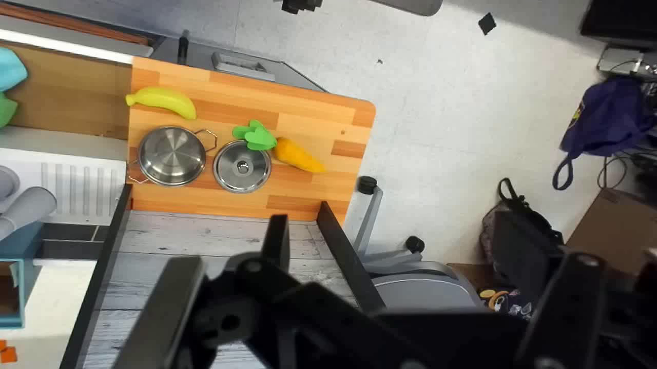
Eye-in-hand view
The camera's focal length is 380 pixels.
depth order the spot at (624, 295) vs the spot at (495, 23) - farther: the spot at (495, 23)
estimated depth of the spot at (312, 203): 69 cm
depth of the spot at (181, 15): 101 cm
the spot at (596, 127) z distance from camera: 138 cm
